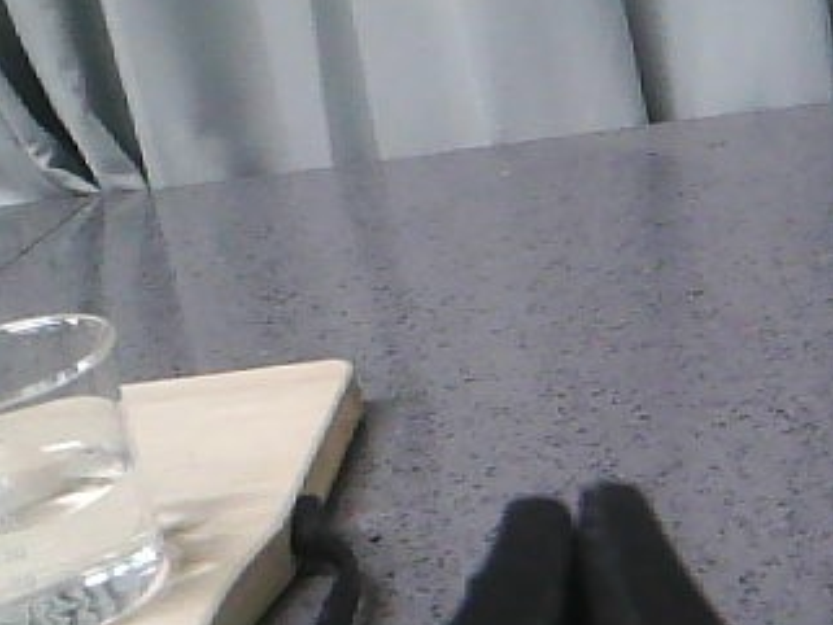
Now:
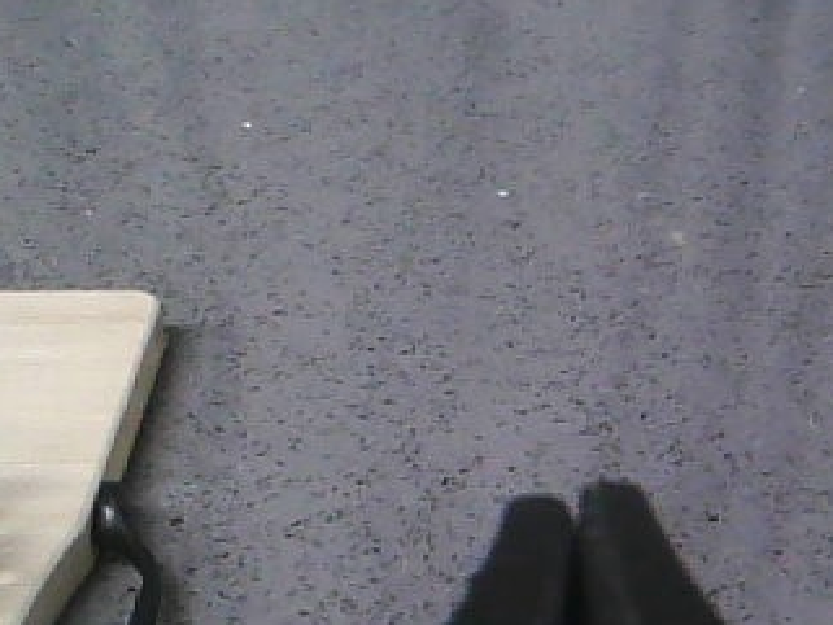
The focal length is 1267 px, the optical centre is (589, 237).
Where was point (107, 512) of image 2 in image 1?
[306, 519]
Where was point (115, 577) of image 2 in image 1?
[316, 587]
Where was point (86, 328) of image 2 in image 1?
[286, 388]
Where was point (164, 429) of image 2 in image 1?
[362, 473]
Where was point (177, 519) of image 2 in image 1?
[376, 538]
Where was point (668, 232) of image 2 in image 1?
out of view
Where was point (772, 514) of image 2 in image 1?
out of view
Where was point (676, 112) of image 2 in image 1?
out of view
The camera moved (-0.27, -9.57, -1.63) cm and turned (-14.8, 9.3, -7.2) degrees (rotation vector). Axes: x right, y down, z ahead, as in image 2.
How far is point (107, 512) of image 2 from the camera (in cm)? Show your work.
Match in image 1: (306, 519)
Lens distortion: small
Without the rotation = (306, 519) rotated by (14.8, -9.3, 7.2) degrees = (74, 141)
Disparity in y = 141 − 512 = -371 px
Pixels from centre = 141 − 237 = -96 px
Depth = (focal length × move down − pixels from centre × move ahead) / disparity = (1267 × (-9.57) − (-96) × (-1.63)) / (-371) = (-12125.19 − 156.48) / (-371) = -12281.67 / (-371) = 33.1 cm
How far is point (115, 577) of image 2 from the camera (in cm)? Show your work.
Match in image 1: (316, 587)
Lens distortion: small
Without the rotation = (316, 587) rotated by (14.8, -9.3, 7.2) degrees = (81, 210)
Disparity in y = 210 − 577 = -367 px
Pixels from centre = 210 − 237 = -27 px
Depth = (focal length × move down − pixels from centre × move ahead) / disparity = (1267 × (-9.57) − (-27) × (-1.63)) / (-367) = (-12125.19 − 44.01) / (-367) = -12169.2 / (-367) = 33.2 cm
